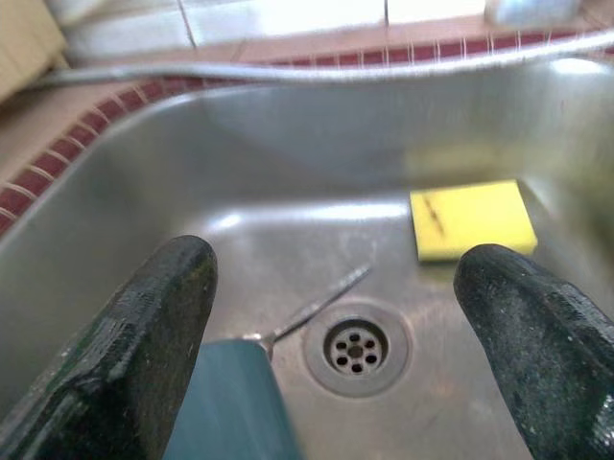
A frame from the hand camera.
Estimate depth: the spot at [524, 188]. Use centimetres. Return JSON.
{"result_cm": 34.5}
Which is at a greater distance from the camera, the spot at [57, 36] or the teal cup near [226, 402]? Return JSON.
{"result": "spot at [57, 36]"}
How far does the camera sit from the spot at [514, 245] in centimetres? Return JSON.
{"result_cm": 31.5}
